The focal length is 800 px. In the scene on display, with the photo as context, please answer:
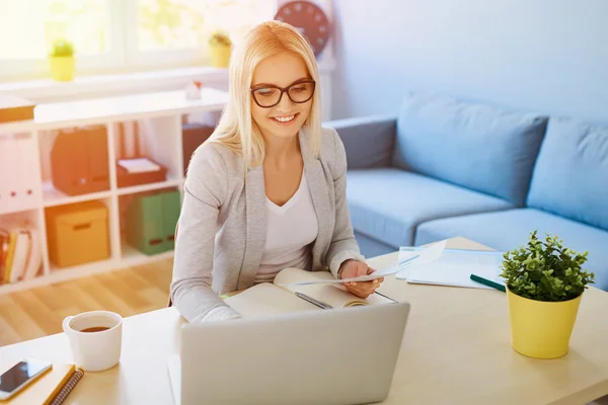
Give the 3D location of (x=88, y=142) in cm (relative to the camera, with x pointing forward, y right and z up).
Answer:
(353, -95, 27)

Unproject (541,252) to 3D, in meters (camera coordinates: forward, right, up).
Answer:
(1.49, 0.44, -0.09)

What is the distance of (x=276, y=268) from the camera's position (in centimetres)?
190

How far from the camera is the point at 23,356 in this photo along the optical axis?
1.44 metres

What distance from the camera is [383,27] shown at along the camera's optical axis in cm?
427

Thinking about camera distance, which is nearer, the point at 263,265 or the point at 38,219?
the point at 263,265

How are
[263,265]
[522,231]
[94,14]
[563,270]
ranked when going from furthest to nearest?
[94,14], [522,231], [263,265], [563,270]

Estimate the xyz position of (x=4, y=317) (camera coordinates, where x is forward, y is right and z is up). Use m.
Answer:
(3.16, -1.18, -0.45)

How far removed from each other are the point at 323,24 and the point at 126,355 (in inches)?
130

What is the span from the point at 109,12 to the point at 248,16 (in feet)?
2.77

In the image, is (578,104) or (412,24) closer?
(578,104)

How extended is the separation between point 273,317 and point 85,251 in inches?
103

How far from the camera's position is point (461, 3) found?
3.81 metres

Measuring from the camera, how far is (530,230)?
300cm

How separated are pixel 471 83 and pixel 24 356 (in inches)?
113

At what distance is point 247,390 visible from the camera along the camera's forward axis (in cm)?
124

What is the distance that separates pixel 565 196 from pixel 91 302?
197cm

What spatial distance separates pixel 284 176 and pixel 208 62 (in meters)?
2.72

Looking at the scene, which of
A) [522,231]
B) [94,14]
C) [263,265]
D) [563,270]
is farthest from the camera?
[94,14]

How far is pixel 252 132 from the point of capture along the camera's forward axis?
182 cm

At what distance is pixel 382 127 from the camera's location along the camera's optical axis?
3.96 meters

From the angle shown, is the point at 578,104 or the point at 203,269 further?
the point at 578,104

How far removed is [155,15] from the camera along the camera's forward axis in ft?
13.9
